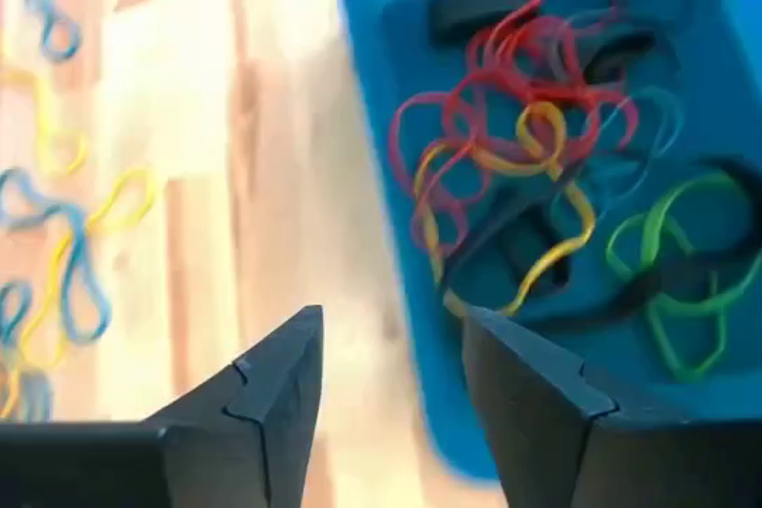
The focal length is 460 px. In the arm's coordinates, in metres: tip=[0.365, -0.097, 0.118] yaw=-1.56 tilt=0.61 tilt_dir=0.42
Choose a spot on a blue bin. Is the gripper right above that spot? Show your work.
Blue bin: pixel (741, 79)
Spot straight below the gripper: (443, 335)
Error right in the picture ≈ 0.140 m
Error up in the picture ≈ 0.116 m
Picture right, in the arm's axes = (cos(yaw), sin(yaw)) = (cos(-1.56), sin(-1.56)) = (0.011, -1.000)
Picture up, in the arm's axes = (-sin(yaw), cos(yaw)) = (1.000, 0.011)
Move = error right * picture right + error up * picture up = 0.140 * (0.011, -1.000) + 0.116 * (1.000, 0.011) = (0.118, -0.139) m
Target = tip + move = (0.365, -0.097) + (0.118, -0.139) = (0.483, -0.236) m
Distance to move = sqrt(0.118^2 + (-0.139)^2) = 0.182 m
Lined up (within 0.02 m)? 0.182 >= 0.02, so no
